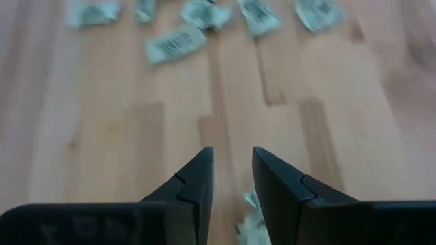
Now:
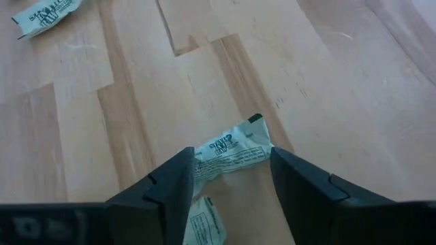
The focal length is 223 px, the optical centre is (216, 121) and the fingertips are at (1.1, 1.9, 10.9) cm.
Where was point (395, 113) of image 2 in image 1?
out of view
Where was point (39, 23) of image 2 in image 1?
[163, 54]
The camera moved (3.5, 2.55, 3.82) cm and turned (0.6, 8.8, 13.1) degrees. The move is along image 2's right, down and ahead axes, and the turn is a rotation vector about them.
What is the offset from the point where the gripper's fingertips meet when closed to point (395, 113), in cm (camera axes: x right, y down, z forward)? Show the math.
In image 1: out of view, so can't triangulate
Depth by eye ≈ 11.4 cm
Right of the camera = (x - centre x) × depth / focal length = (395 - 216) × 11.4 / 223 = 9.2 cm
Down from the camera = (y - centre y) × depth / focal length = (113 - 121) × 11.4 / 223 = -0.4 cm
Offset = (right, down, depth) - fingertips = (9.2, -0.4, 11.4) - (1.1, 1.9, 10.9) = (8.1, -2.3, 0.5) cm
Between the fingers? no
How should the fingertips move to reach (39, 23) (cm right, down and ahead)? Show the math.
In image 1: (163, 54)
Lens distortion: small
Without the rotation = (163, 54) rotated by (-0.6, -8.8, -13.1) degrees = (111, 71)
Parallax in x = 111 - 39 = 72 px
Pixels from centre = 111 - 216 = -105 px
Depth = (focal length × move right - pixels from centre × move ahead) / parallax = (223 × 3.5 - (-105) × 3.82) / 72 = (780.5 - (-401.1)) / 72 = 1181.6 / 72 = 16.4 cm
Right of the camera ≈ -13.2 cm
Down from the camera ≈ -7.4 cm
Offset = (right, down, depth) - fingertips = (-13.2, -7.4, 16.4) - (1.1, 1.9, 10.9) = (-14.3, -9.3, 5.5) cm
Between the fingers? no
